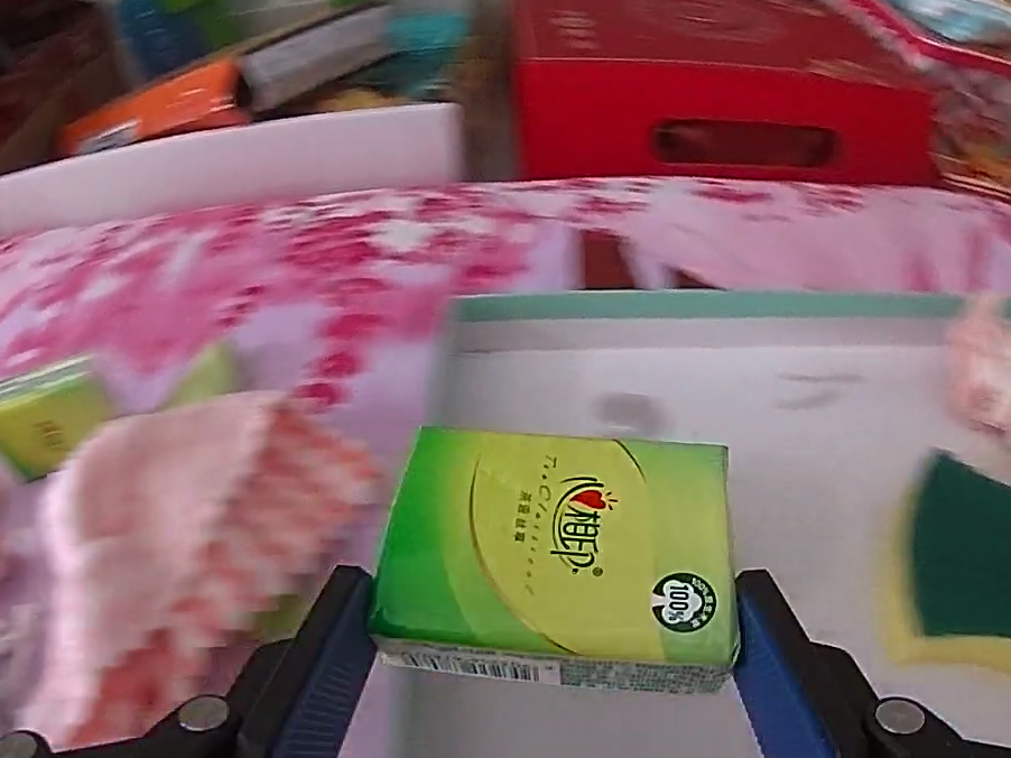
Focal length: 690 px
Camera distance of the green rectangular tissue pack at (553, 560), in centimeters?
11.5 centimeters or so.

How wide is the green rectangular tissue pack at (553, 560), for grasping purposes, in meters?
Best guess: 0.061 meters.

